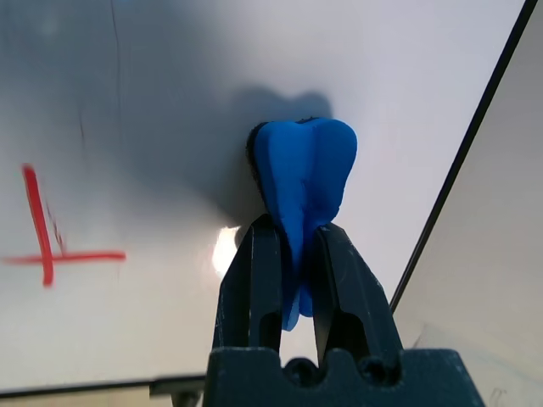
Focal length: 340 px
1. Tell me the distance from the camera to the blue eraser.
The depth is 112 millimeters.
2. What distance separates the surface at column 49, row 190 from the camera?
112 millimeters, roughly.
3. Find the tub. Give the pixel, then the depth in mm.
I can't spot any tub.
